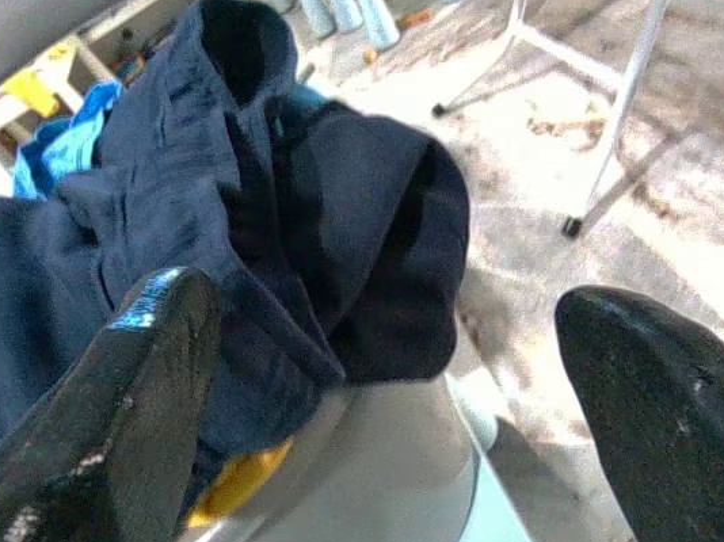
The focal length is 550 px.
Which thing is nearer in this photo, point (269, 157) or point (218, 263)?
point (218, 263)

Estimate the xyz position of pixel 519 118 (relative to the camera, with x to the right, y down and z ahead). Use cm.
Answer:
(32.6, -31.6, 113.8)

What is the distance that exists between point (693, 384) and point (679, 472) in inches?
0.46

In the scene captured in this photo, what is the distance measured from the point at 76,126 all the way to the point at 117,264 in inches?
10.70

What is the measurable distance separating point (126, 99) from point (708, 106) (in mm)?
990

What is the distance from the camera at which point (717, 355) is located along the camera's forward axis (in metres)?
0.07

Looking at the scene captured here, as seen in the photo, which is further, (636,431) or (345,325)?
(345,325)

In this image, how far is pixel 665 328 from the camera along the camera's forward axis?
77 mm

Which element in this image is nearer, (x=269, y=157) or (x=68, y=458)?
(x=68, y=458)

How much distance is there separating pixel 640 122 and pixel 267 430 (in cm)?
104.8

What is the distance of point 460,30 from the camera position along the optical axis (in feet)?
4.79

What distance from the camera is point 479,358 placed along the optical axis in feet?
2.77

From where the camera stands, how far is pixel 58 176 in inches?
14.41

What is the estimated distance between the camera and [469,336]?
0.88 m

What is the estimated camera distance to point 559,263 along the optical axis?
88.8 cm

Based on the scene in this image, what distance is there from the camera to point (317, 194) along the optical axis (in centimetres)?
19.3

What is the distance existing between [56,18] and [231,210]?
0.77 m

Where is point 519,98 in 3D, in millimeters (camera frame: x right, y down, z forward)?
(338, -371, 1179)

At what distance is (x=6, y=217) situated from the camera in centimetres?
19.3

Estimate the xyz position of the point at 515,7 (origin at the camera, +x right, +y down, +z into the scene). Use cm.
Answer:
(30.1, -51.8, 107.5)

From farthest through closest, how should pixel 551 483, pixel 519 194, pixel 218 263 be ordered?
1. pixel 519 194
2. pixel 551 483
3. pixel 218 263

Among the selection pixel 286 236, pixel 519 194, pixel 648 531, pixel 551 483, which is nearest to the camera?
pixel 648 531

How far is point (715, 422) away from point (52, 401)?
76mm
